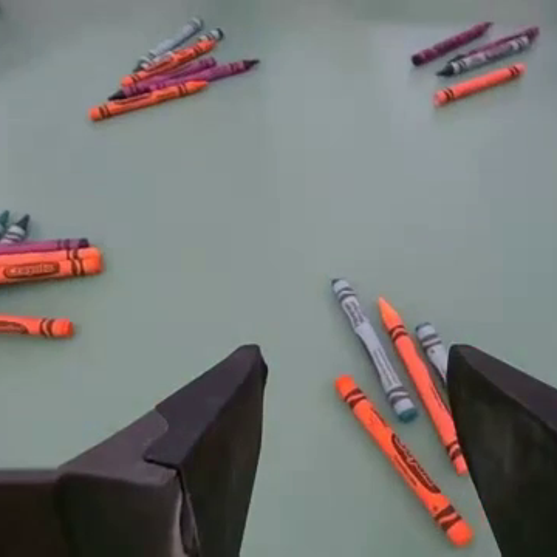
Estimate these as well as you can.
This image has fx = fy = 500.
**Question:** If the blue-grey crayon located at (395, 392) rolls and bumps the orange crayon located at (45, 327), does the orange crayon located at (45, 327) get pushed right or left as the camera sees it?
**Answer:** left

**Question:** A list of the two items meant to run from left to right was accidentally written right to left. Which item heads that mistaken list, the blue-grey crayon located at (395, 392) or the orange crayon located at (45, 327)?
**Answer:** the blue-grey crayon

